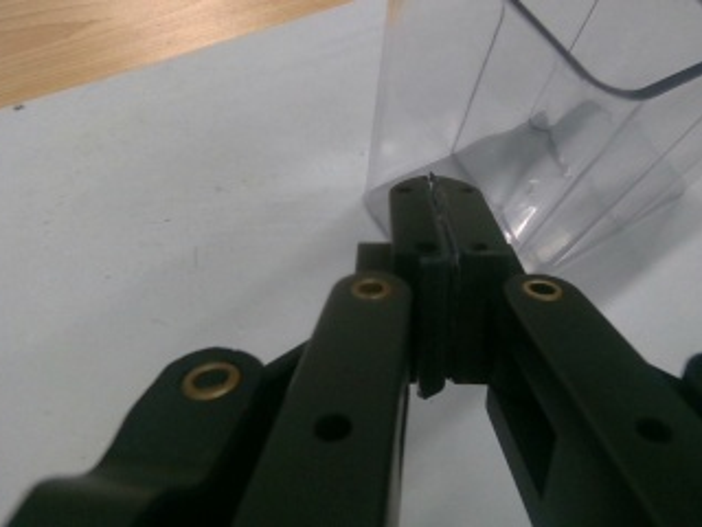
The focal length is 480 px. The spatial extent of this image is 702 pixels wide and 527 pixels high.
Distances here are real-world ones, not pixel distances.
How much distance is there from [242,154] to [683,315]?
0.170 m

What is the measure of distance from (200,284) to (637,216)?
0.162 metres

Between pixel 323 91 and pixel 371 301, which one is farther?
pixel 323 91

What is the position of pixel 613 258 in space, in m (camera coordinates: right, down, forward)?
(0.097, -0.002, 0.167)

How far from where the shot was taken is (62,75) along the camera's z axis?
210 millimetres

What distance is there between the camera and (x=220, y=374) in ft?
0.221

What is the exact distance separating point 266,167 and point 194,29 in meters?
0.097

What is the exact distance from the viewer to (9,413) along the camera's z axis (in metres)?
0.135

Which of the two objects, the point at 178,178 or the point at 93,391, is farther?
the point at 178,178

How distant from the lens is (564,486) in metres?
0.058

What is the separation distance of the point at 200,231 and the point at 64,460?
7.5cm

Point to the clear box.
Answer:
(589, 121)

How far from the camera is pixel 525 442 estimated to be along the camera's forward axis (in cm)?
7.4

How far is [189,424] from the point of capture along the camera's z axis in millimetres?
58

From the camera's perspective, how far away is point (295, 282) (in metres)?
0.158

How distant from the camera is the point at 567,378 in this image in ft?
0.191

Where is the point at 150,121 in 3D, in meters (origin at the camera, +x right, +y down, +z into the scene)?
(-0.075, -0.053, 0.186)

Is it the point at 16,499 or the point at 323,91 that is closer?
the point at 16,499
